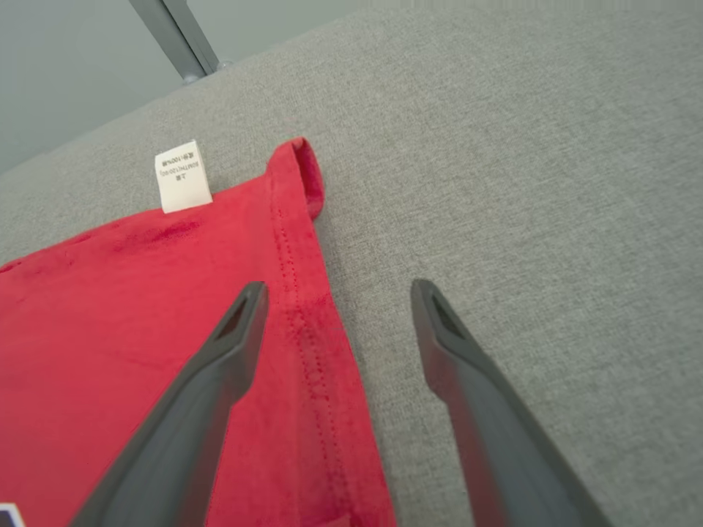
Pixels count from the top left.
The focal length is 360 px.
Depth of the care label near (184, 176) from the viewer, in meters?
0.185 m
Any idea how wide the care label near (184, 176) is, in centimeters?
2.6 cm
